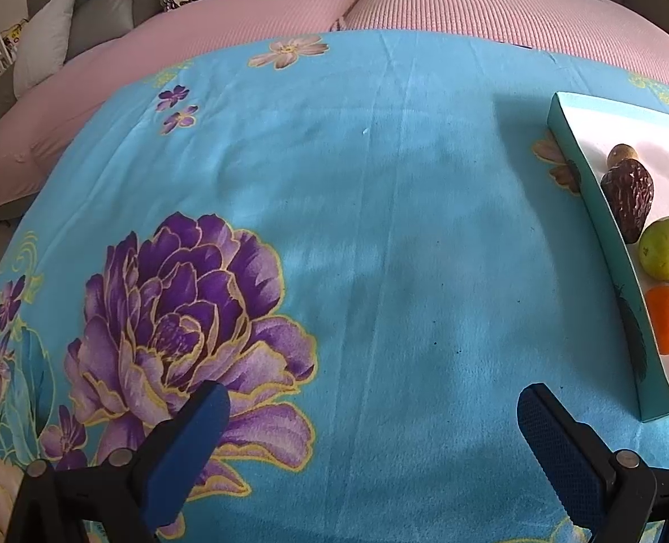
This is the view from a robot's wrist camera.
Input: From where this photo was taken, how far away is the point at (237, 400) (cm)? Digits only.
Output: 15.4
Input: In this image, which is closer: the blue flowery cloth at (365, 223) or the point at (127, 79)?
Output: blue flowery cloth at (365, 223)
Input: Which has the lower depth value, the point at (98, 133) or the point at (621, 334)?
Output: point at (621, 334)
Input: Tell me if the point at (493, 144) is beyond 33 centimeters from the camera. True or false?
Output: false
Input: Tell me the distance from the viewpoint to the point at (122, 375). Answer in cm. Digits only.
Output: 16.9
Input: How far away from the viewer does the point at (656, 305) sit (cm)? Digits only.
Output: 11.7
